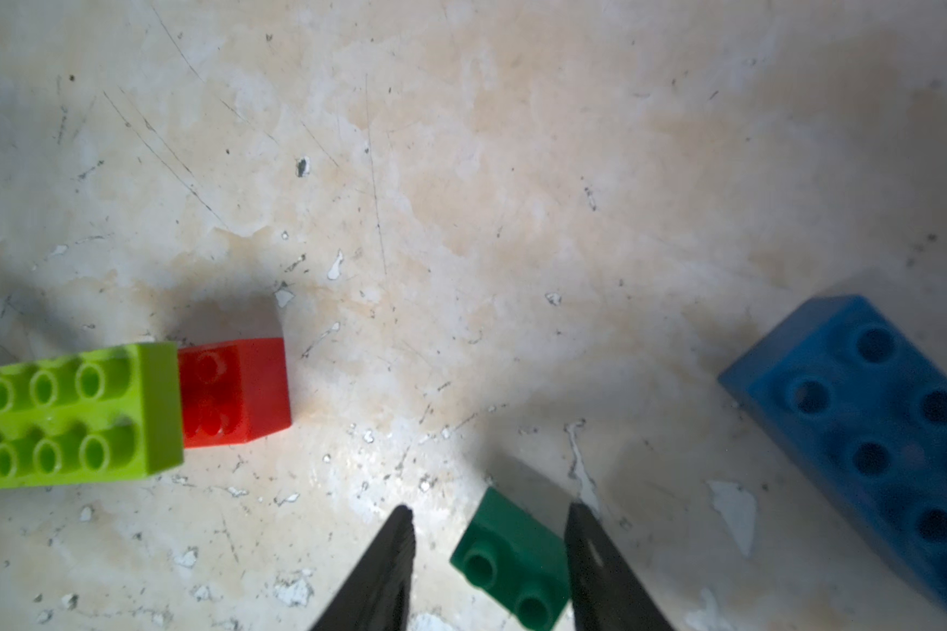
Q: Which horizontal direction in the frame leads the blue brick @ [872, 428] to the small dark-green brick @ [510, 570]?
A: left
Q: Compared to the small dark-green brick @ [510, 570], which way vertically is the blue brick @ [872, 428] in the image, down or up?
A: up
